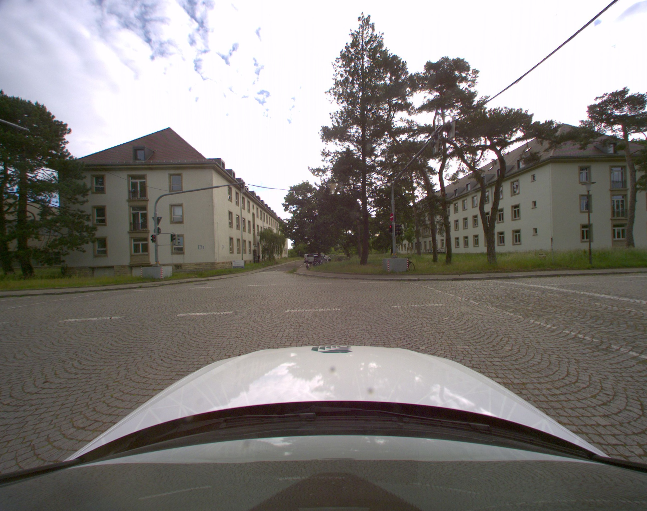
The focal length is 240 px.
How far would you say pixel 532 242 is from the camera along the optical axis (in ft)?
105

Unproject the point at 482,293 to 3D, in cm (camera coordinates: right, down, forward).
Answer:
(540, 136, 845)

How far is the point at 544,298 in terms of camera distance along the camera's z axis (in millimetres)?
7265

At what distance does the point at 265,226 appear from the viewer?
54.5 meters

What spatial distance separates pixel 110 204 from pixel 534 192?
51.3 metres

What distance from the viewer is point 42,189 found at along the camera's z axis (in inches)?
789

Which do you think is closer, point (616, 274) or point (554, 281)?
point (554, 281)

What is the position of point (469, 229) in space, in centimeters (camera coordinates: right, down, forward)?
(2641, -456, 4512)

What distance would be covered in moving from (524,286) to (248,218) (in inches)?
1531

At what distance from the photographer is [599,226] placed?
29196 millimetres

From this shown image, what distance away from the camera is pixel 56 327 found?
5.87 meters

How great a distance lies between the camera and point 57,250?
2141 cm

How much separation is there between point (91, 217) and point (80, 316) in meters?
28.2

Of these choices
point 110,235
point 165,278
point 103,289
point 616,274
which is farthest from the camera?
point 110,235

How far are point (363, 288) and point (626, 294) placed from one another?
8.25 metres

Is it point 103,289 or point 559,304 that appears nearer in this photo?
point 559,304

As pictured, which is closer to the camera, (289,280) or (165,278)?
(289,280)

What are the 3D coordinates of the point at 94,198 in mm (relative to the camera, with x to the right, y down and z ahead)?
(-25993, -6084, 26926)

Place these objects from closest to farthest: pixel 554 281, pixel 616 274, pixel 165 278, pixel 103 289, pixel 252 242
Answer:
pixel 554 281
pixel 616 274
pixel 103 289
pixel 165 278
pixel 252 242

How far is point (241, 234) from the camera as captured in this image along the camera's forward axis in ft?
122

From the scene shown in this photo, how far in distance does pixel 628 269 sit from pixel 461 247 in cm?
3482

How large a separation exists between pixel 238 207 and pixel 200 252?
11205 millimetres

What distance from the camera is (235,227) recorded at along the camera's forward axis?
114 ft
